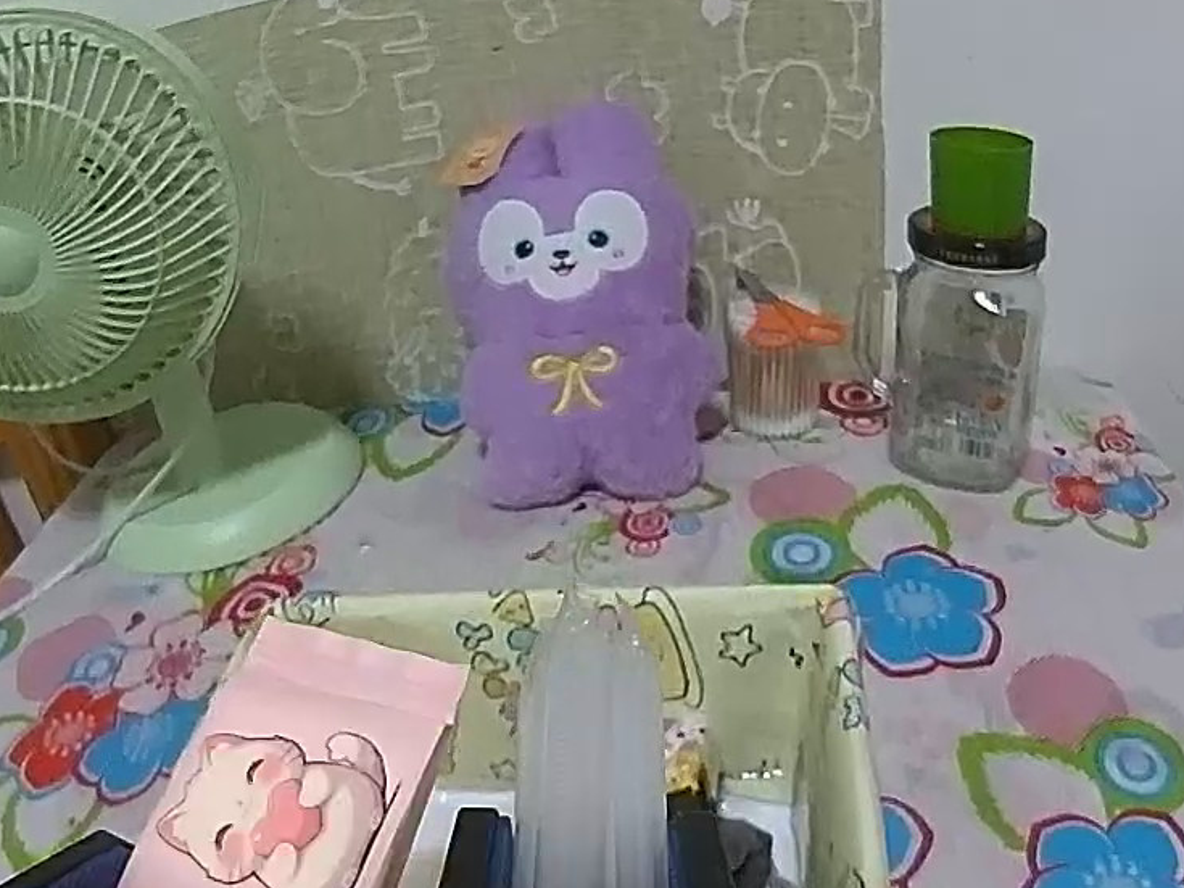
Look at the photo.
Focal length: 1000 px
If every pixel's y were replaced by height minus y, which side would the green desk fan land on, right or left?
Left.
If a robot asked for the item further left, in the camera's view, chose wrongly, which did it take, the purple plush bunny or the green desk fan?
The purple plush bunny.
